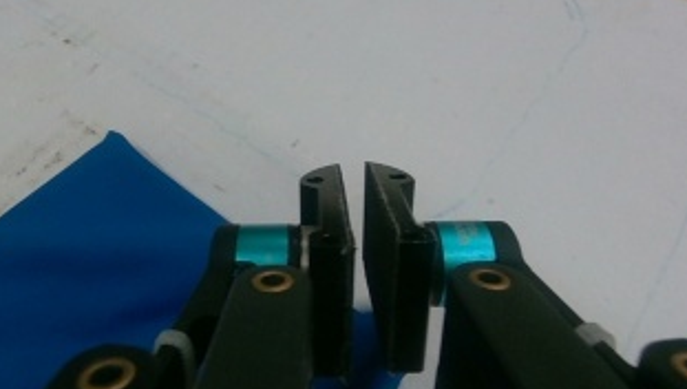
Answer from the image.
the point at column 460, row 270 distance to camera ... 8 centimetres
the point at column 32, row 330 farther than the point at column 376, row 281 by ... 7 centimetres
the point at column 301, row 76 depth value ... 24 centimetres
